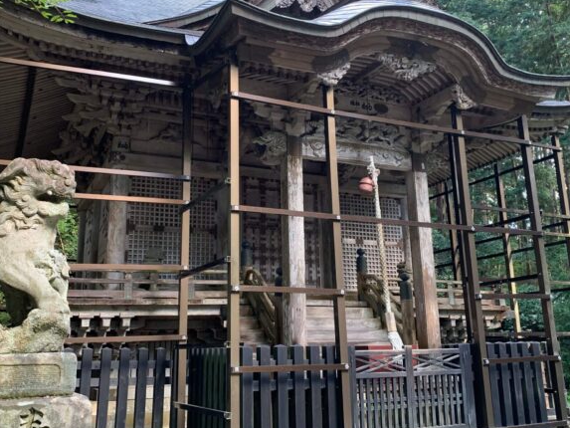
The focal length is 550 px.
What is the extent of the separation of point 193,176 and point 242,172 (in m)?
1.04

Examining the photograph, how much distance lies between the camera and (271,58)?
6688mm

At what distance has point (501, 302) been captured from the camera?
13.1 metres

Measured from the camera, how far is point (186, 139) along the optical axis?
7528 millimetres

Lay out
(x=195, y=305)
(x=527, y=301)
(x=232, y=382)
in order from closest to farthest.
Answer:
1. (x=232, y=382)
2. (x=195, y=305)
3. (x=527, y=301)

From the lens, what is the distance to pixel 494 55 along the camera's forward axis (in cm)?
780

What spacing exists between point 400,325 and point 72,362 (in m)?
6.80

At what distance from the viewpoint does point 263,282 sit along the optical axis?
892 centimetres

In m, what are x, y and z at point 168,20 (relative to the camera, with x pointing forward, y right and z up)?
(8.19, -1.74, 2.89)

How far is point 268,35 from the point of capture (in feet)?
21.0

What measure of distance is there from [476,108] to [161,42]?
510 centimetres

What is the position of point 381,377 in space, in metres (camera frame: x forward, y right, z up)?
(6.39, 1.10, -1.87)

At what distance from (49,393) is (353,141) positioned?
6572mm

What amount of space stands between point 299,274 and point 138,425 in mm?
2691

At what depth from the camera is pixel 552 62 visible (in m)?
17.8

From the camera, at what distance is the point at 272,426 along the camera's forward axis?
5825 mm

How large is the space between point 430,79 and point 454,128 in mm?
952

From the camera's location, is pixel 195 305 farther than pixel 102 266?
Yes

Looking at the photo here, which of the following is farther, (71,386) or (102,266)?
(102,266)

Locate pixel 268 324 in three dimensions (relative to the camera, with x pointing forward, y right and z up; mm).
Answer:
(8347, -253, -1657)

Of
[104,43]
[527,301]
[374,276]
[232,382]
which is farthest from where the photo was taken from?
[527,301]

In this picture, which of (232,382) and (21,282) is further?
(232,382)

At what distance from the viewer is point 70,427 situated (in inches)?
133
